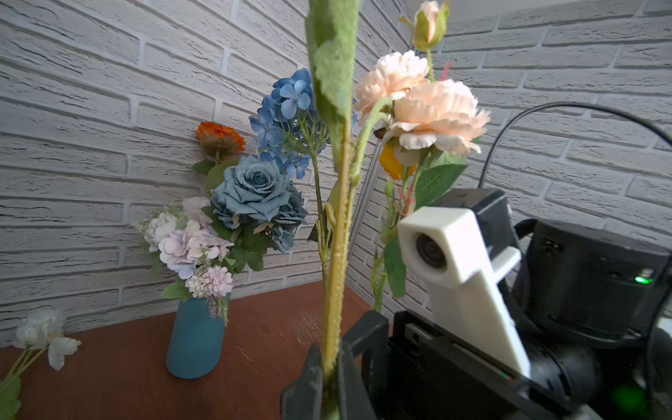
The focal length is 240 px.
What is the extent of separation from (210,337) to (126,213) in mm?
292

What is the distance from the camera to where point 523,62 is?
2.005ft

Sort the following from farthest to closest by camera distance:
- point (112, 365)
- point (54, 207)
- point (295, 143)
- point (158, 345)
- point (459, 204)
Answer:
1. point (158, 345)
2. point (112, 365)
3. point (54, 207)
4. point (295, 143)
5. point (459, 204)

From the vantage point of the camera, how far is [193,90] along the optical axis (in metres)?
0.47

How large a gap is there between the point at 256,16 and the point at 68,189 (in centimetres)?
46.5

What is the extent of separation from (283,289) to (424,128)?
73.8 cm

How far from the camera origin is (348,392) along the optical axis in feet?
0.22

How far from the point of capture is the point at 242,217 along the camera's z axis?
336mm

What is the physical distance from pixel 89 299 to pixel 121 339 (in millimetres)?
103

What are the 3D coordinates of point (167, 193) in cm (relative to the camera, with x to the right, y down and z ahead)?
(-35.4, -5.2, 51.4)

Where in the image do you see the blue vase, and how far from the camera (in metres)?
[196,338], 0.431 metres

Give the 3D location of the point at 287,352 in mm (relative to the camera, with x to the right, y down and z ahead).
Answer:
(-105, 309, 586)

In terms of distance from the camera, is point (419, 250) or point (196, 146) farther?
point (196, 146)

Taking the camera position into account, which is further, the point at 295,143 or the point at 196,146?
the point at 196,146

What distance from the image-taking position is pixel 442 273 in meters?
0.11

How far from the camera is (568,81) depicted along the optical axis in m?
0.55

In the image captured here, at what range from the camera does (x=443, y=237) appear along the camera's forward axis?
0.331 ft

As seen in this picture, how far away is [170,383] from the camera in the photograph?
17.27 inches
